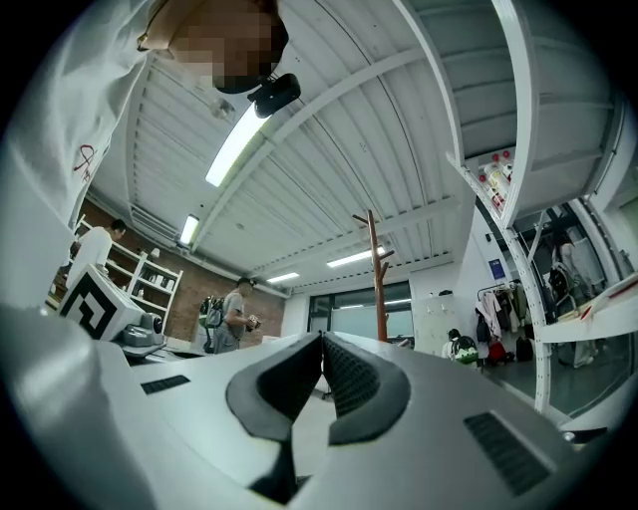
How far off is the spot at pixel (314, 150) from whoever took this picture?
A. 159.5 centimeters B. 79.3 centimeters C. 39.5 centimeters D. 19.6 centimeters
A

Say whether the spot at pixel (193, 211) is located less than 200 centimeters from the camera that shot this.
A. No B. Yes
A

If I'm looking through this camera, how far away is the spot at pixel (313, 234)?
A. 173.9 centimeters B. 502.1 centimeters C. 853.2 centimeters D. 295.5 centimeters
D

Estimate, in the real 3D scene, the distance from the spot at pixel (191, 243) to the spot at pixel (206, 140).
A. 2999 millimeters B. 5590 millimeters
A

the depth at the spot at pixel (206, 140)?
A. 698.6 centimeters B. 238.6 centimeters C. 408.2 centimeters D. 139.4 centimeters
D

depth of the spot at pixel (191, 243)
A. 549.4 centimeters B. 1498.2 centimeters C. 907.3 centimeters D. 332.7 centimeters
D

